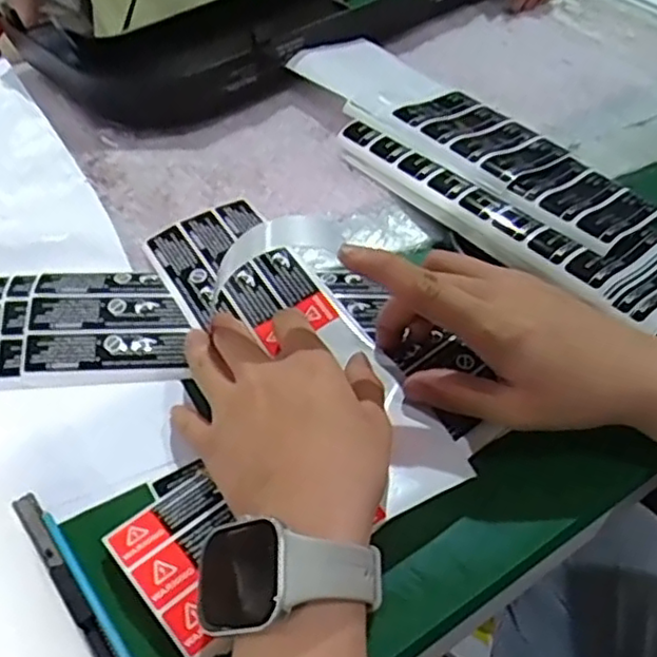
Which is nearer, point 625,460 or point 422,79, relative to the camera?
point 625,460

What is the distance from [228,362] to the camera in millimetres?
339

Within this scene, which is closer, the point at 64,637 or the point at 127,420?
the point at 64,637

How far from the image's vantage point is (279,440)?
0.288m

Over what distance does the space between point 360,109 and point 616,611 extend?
0.407 meters

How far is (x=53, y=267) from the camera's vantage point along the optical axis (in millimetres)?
432

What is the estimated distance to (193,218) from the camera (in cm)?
44.9

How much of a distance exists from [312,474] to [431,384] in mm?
88

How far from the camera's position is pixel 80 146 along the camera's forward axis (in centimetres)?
52.6

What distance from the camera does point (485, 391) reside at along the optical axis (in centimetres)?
32.7

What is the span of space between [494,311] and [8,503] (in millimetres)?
248

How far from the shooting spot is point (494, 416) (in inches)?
12.99

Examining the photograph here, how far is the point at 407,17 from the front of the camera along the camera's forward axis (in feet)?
2.189

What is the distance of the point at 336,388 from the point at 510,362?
0.081 m

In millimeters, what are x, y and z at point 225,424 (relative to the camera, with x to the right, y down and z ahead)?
(-46, 43, 313)

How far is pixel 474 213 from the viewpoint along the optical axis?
17.42 inches

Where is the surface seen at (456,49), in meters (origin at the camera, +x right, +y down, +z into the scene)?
(0.116, -0.251, 0.641)

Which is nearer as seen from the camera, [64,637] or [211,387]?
[64,637]

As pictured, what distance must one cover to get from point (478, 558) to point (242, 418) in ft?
0.411

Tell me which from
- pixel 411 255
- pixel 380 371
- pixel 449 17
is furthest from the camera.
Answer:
pixel 449 17

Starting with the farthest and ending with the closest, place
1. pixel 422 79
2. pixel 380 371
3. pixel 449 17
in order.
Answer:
pixel 449 17 → pixel 422 79 → pixel 380 371

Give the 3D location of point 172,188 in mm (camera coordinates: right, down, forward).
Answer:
(-104, -93, 482)

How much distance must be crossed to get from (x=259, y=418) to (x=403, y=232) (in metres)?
0.218
